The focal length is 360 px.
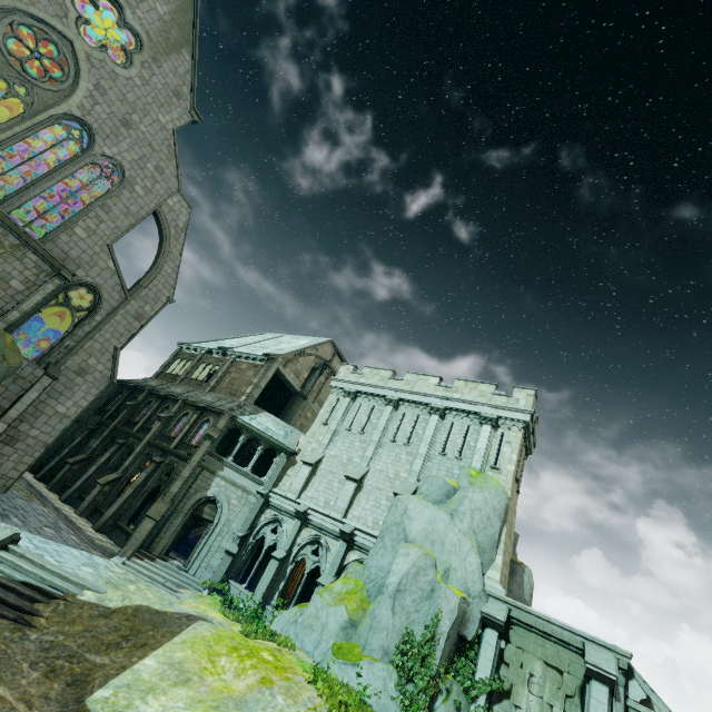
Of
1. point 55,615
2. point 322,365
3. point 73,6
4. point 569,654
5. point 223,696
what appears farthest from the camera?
point 322,365

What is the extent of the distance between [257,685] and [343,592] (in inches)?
242

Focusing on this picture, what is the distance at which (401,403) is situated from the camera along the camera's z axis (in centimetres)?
2381

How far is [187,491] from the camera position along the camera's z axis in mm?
21219

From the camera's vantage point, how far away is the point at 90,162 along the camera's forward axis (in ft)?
68.2

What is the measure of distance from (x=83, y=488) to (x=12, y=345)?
11732mm

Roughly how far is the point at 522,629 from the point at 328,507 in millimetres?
10576

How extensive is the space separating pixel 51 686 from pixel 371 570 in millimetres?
11525

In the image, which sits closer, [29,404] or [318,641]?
[318,641]

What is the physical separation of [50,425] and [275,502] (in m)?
13.5

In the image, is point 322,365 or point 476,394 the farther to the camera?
point 322,365

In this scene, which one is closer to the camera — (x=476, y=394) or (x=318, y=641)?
(x=318, y=641)

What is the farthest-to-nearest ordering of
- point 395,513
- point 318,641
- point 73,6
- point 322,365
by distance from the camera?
point 322,365 > point 73,6 > point 395,513 > point 318,641

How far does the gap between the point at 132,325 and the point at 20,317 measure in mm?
5626

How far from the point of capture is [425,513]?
54.9ft

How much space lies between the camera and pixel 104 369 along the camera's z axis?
22.2 m

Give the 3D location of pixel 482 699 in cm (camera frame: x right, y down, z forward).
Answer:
(454, 1234, 1280)

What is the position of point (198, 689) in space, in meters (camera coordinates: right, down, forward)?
(-4.22, 8.93, 9.54)

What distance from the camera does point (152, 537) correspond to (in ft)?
65.0

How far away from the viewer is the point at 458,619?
44.5 feet

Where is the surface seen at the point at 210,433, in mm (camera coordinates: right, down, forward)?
(-9125, 4860, 22375)

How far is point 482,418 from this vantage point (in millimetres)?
20422

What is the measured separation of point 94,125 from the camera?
2061 centimetres
